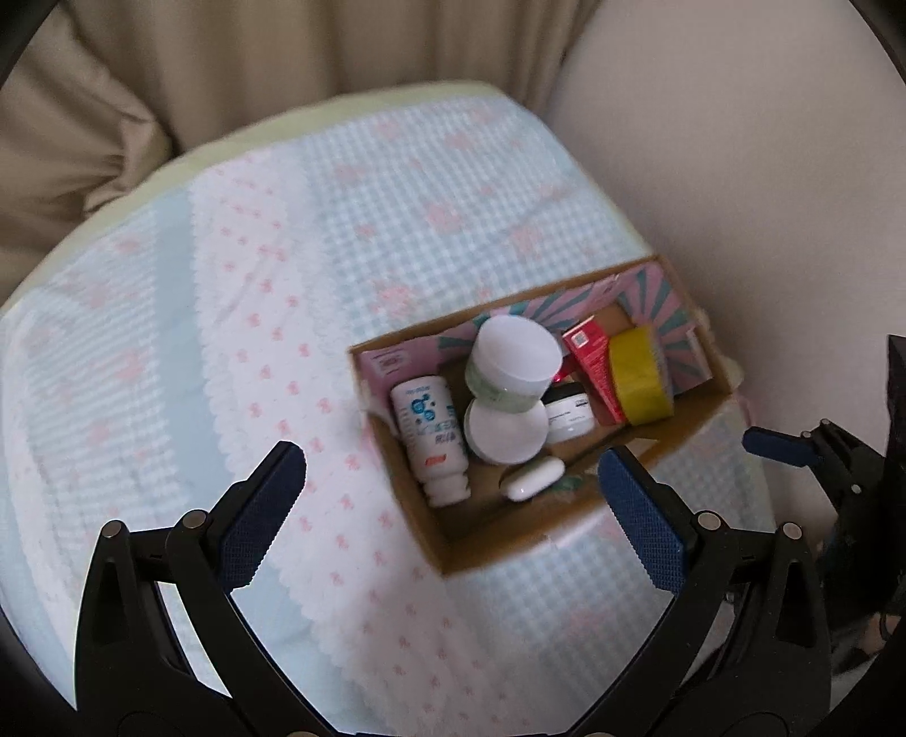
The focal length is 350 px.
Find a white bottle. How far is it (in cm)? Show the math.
Position in the image: (431, 437)
Edges: (415, 379), (450, 505)
Apparent size = √((450 - 415)² + (505 - 379)²) = 131 px
Real size ≈ 10.6 cm
Distance = focal length · real size / apparent size = 350 · 10.6 / 131 = 28.3 cm
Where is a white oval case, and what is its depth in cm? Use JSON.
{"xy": [535, 479], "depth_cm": 27.2}
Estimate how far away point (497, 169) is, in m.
0.436
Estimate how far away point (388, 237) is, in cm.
37.6
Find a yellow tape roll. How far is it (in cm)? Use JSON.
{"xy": [640, 377], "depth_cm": 27.2}
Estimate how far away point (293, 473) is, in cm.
9.8
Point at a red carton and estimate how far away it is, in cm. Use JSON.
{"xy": [592, 363], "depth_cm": 31.1}
